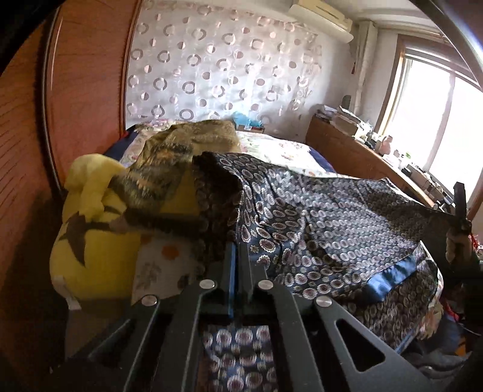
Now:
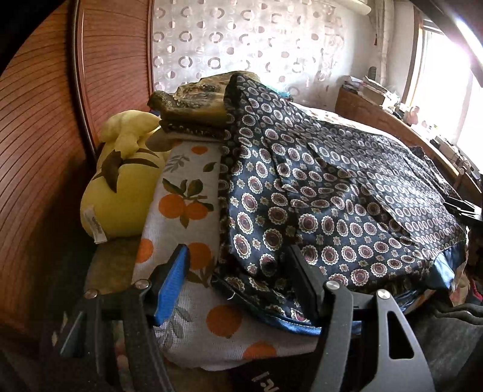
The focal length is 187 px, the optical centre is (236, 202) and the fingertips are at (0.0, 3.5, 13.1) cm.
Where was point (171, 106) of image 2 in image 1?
[136, 199]
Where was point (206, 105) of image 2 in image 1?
[176, 181]
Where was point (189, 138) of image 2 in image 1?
[157, 233]
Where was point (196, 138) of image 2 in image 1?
[166, 236]
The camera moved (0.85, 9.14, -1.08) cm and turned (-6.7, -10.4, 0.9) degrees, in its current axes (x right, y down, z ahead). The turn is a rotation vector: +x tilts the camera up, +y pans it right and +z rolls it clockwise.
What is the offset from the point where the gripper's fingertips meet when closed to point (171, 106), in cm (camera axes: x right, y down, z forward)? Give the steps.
In image 1: (136, 199)
Lens distortion: too large to triangulate
Depth by eye: about 19.3 cm
Right of the camera: about -7.8 cm
Down from the camera: about -11.5 cm
From the fingertips = (right, down, depth) - fingertips = (-7.8, -11.5, 19.3) - (0.0, 3.5, 13.1) = (-7.8, -15.0, 6.2) cm
If I closed now, would that point be between the fingertips? no
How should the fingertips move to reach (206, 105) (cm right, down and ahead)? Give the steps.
In image 1: (176, 181)
Lens distortion: too large to triangulate
Depth by eye: about 23.7 cm
Right of the camera: about -4.3 cm
Down from the camera: about -13.8 cm
From the fingertips = (right, down, depth) - fingertips = (-4.3, -13.8, 23.7) - (0.0, 3.5, 13.1) = (-4.3, -17.3, 10.6) cm
If I closed now, would that point be between the fingertips? no
